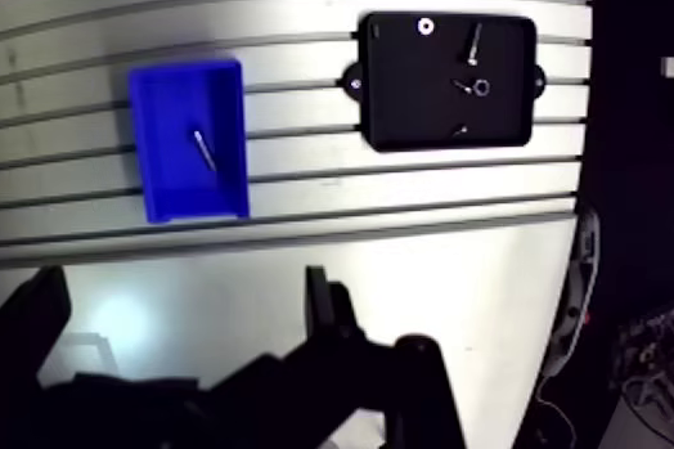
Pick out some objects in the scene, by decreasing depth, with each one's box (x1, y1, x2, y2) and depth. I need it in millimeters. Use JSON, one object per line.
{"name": "blue plastic bin", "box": [129, 59, 250, 223], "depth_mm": 506}
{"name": "black plastic tray", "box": [355, 12, 544, 152], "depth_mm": 505}

